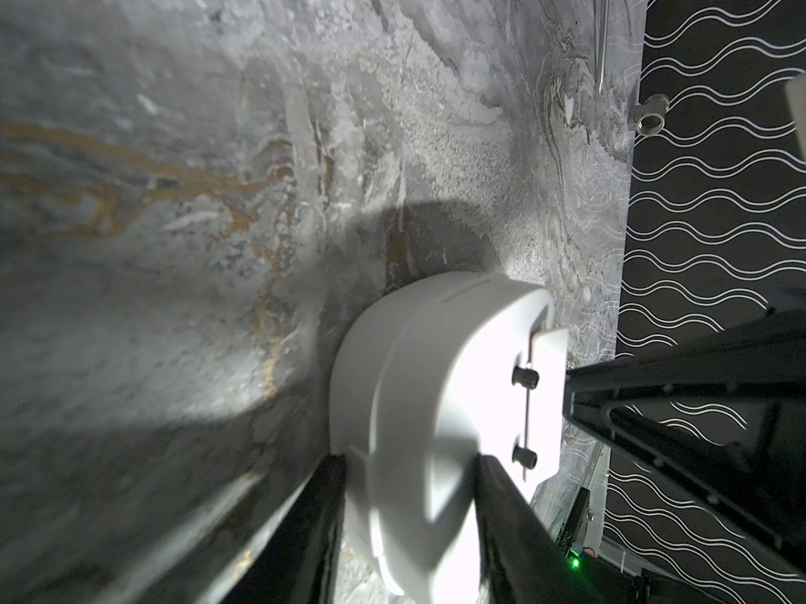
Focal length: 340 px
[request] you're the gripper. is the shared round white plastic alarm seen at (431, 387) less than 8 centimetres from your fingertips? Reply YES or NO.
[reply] YES.
